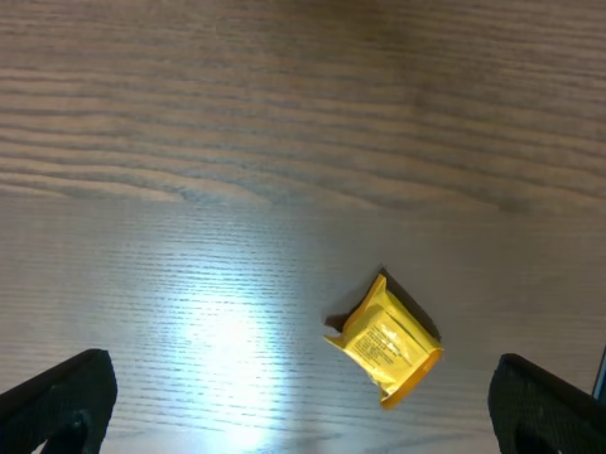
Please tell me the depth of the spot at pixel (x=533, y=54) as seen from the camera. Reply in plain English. From the viewpoint of this photo, the spot at pixel (x=533, y=54) is 266 mm away.
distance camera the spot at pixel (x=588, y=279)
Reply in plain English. The distance between the camera and the spot at pixel (x=588, y=279) comes out to 303 mm.
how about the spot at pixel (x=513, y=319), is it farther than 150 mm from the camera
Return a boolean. true
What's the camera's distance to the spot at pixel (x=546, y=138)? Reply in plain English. The spot at pixel (x=546, y=138) appears at a camera distance of 278 mm.
